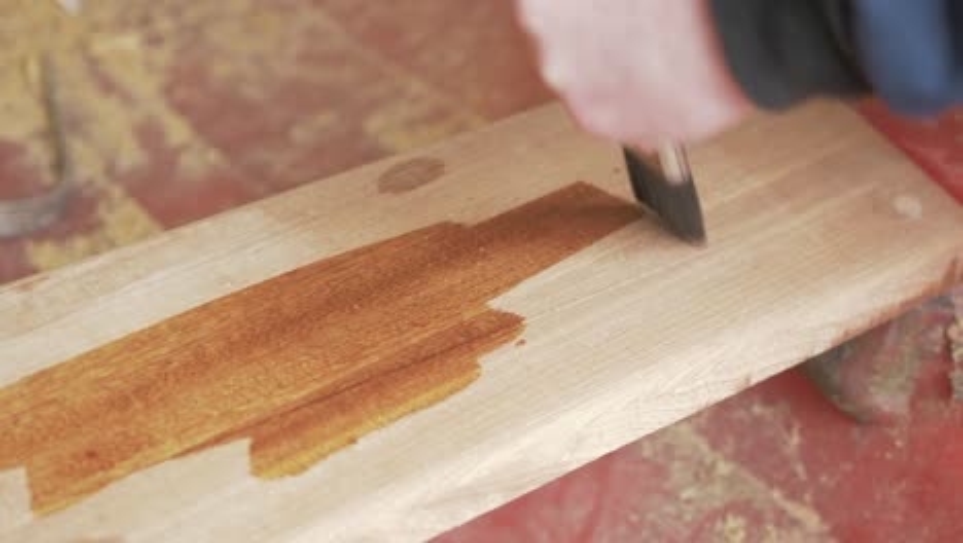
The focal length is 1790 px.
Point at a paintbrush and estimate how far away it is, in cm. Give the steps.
Location: (669, 190)
Opposite edges: (626, 147), (702, 243)
Apparent size = √((702 - 626)² + (243 - 147)²) = 122 px
Real size ≈ 5.7 cm
Distance from the camera = focal length · real size / apparent size = 1790 · 5.7 / 122 = 83.6 cm
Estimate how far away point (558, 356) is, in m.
0.792
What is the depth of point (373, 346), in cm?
80.3
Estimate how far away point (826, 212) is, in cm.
86.2
